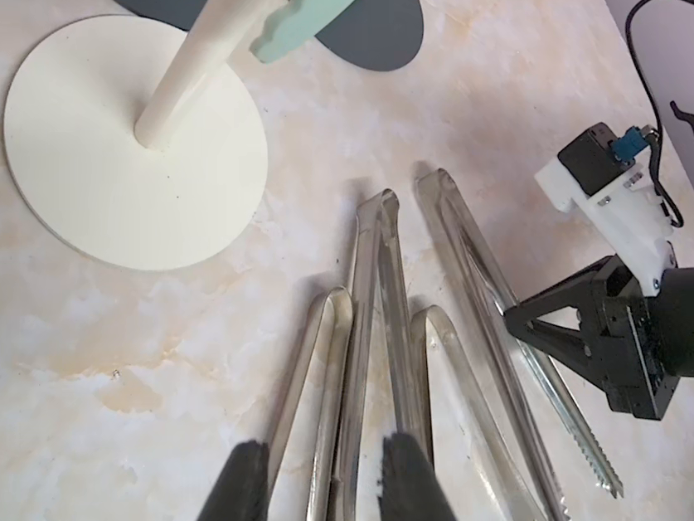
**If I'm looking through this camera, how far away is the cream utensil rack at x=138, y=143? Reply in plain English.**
28cm, roughly.

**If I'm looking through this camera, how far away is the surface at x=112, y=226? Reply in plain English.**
27cm, roughly.

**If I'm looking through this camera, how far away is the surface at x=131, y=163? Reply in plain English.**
28cm, roughly.

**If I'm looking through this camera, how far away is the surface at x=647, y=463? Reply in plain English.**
47cm, roughly.

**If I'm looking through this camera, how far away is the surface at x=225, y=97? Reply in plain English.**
32cm, roughly.

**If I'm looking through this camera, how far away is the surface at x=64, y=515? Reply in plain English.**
24cm, roughly.

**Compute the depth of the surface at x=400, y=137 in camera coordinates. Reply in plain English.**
Looks like 41cm.

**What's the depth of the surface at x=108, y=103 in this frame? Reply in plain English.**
Around 28cm.

